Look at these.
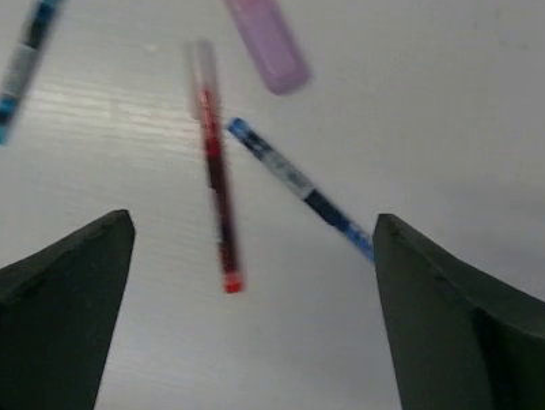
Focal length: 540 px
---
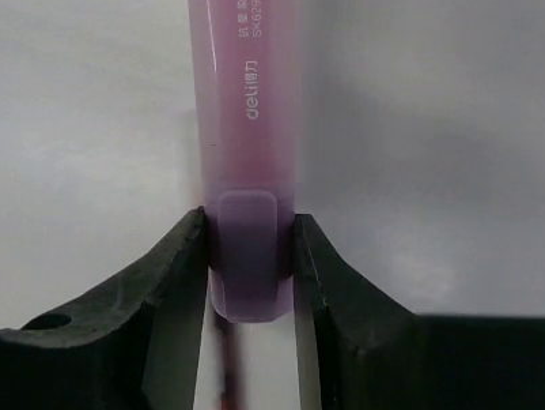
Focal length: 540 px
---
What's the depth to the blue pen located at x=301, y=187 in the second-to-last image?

About 290 mm

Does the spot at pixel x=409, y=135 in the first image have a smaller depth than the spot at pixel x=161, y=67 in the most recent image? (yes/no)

No

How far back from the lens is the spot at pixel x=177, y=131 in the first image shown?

About 297 mm

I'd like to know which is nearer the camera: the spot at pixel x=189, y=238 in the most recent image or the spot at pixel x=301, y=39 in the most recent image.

The spot at pixel x=189, y=238 in the most recent image

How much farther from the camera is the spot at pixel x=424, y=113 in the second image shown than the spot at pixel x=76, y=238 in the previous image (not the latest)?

45 mm

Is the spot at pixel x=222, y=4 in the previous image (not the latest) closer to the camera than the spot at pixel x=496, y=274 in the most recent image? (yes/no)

No

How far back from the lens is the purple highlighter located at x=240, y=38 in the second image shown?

About 113 mm

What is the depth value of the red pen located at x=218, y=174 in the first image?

About 293 mm

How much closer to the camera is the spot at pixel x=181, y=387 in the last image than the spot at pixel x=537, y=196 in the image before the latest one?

183 mm

